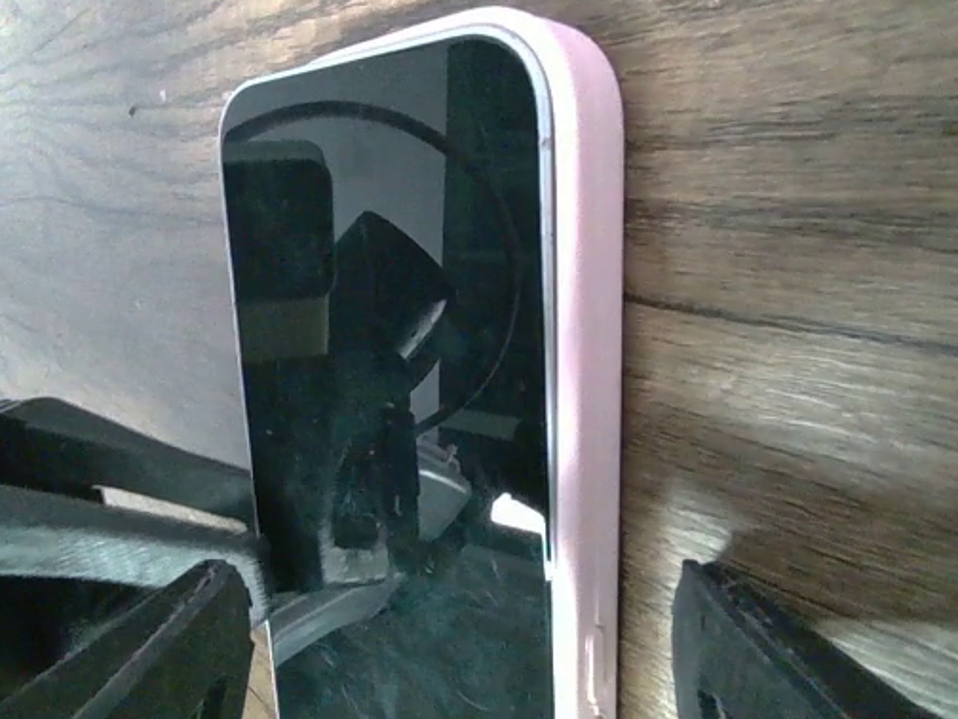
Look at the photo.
Before grasping the pale pink case at column 574, row 73, what lateral and vertical alignment move is needed? Report lengths in cm.
=> right 1 cm, up 6 cm
Report the depth value at the pale pink case at column 574, row 73. Report lengths in cm.
=> 9 cm
If the hand keeps moving straight where it points, how far until the fingertips are level with the white-rimmed phone at column 422, row 179? Report lengths in cm.
=> 3 cm
what's the in-plane offset to the white-rimmed phone at column 422, row 179 from the tool tip's line
Report lengths in cm.
=> left 1 cm, up 5 cm
